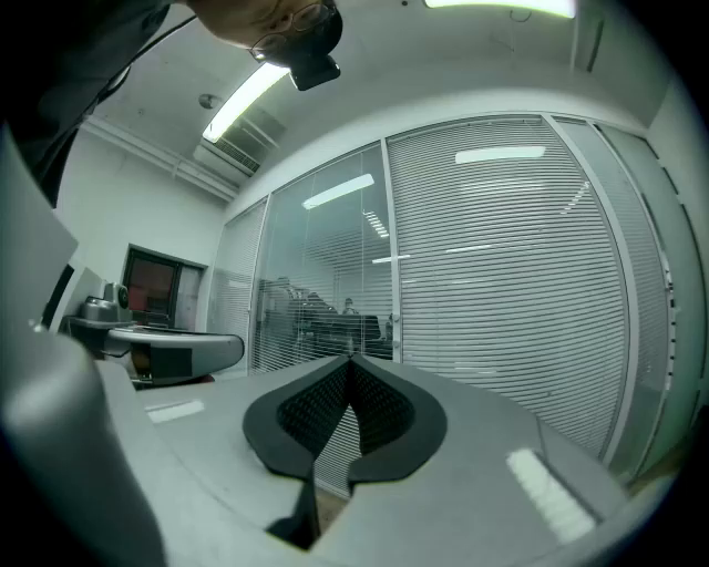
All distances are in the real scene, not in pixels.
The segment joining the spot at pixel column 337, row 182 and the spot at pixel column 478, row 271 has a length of 94 cm.
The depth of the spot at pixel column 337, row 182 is 98 cm.
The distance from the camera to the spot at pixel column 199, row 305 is 201 cm.
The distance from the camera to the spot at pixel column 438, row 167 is 67 cm.
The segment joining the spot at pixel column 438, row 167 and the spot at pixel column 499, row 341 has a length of 80 cm.
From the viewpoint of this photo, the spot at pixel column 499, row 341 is 47 cm away.
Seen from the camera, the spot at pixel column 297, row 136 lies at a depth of 145 cm.
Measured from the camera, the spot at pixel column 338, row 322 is 81 cm away.
